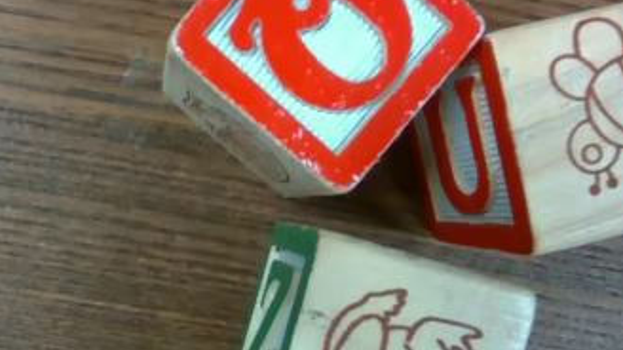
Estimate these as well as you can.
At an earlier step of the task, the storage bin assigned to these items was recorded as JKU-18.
1. How far off is the point at (321, 124) from whoever took this picture (centimetres)?
About 8 cm from the camera.
2. Which one is more distant from the lens: the point at (169, 105) or the point at (399, 115)?
Probably the point at (169, 105).
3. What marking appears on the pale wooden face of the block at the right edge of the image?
A brown outline of an insect
4. Where along the depth axis is the wooden block located at (451, 164), counting from the camera (centimetres)?
Looks like 10 cm.
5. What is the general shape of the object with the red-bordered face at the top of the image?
The object is shaped like a cube.
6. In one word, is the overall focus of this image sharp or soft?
Soft
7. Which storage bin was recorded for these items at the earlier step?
The recorded storage bin was JKU-18.
